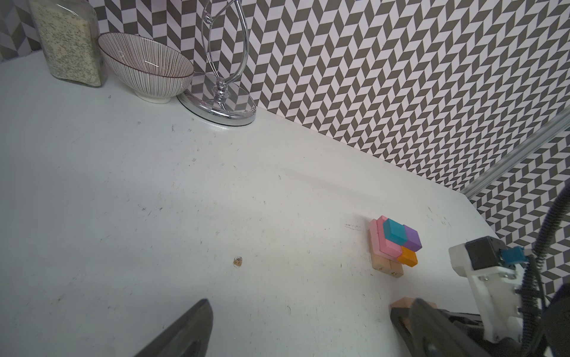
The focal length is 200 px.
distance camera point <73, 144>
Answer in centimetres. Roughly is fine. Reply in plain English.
Point <73, 144> has a depth from the camera of 23 centimeters.

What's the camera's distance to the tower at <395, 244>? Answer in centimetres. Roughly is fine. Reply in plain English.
The distance between the lens and the tower at <395, 244> is 31 centimeters.

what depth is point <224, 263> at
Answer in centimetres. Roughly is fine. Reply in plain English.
Point <224, 263> sits 22 centimeters from the camera.

